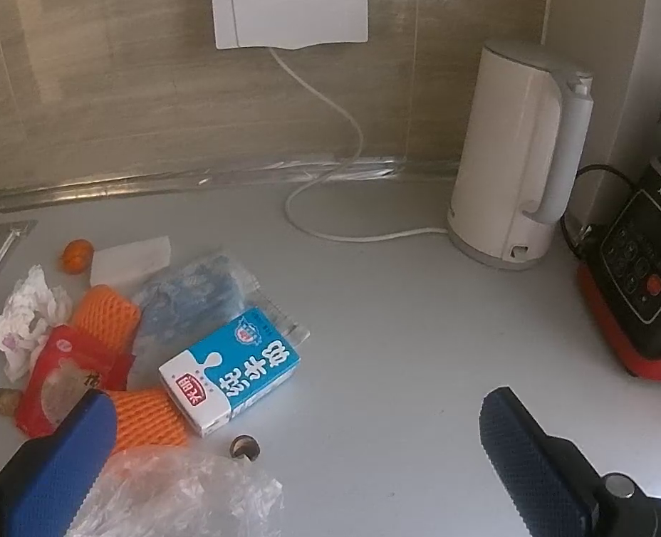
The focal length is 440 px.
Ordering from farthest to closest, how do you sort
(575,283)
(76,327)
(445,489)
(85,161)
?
(85,161) → (575,283) → (76,327) → (445,489)

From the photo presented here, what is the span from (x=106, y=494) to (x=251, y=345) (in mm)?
182

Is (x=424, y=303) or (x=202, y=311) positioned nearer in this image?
(x=202, y=311)

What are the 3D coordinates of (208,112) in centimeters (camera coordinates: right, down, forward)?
(-16.8, -21.9, 57.1)

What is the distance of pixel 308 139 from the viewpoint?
62.0cm

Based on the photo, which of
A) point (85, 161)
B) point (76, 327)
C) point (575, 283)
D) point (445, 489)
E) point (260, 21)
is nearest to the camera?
point (445, 489)

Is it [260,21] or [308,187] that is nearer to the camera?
[260,21]

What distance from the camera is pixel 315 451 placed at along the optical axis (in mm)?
339

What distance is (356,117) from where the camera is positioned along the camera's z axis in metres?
0.60

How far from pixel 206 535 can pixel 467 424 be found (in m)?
0.24

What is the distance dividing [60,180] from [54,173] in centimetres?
1.6

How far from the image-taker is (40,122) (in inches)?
20.95

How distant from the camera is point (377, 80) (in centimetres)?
56.8

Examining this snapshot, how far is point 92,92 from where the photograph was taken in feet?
1.71

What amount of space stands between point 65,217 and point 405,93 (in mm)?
543

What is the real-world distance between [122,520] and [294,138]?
20.79 inches

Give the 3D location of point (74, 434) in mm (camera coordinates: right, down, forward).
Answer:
(-57, 38, 81)

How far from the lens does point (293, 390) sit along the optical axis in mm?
384

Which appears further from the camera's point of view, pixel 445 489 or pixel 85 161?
pixel 85 161

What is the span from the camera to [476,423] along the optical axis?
0.36 m

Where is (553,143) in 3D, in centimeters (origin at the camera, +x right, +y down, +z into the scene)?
(22.2, -12.2, 38.2)

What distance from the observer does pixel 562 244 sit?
55.4 cm

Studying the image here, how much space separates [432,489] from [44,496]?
0.31 m
